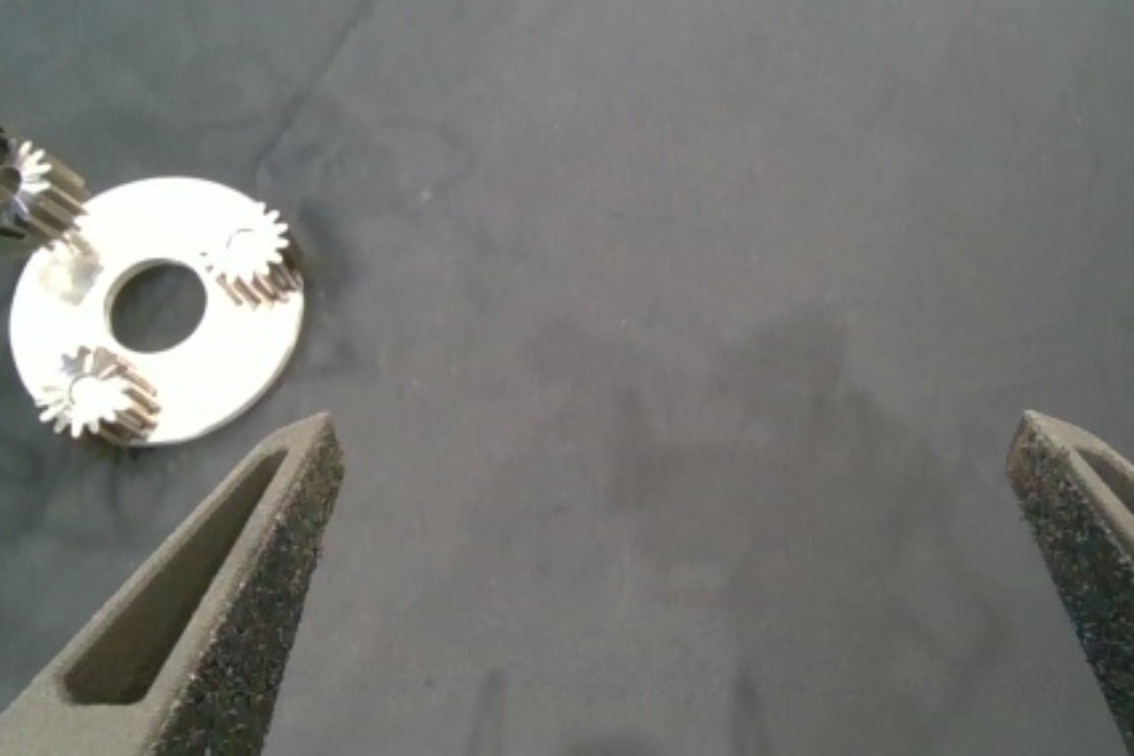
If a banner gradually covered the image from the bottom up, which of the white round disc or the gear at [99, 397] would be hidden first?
the gear

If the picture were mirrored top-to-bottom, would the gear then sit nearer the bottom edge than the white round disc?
no

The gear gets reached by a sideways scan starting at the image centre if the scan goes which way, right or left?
left

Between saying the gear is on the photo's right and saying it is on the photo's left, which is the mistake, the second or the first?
the first

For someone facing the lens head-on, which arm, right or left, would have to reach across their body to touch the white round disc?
left

